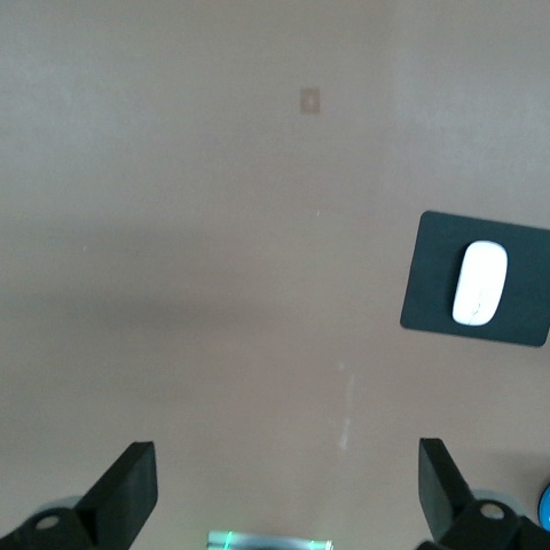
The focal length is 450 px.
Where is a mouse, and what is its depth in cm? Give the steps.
Pixel: (480, 285)
Endpoints: (472, 325), (489, 241)
Apparent size = sqrt((489 - 472)**2 + (325 - 241)**2) = 86 px
True size ~ 11.5 cm
Distance = focal length * true size / apparent size = 450 * 11.5 / 86 = 60.2 cm
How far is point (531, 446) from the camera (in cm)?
65.8
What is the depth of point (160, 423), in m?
0.647
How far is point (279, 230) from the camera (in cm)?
57.8
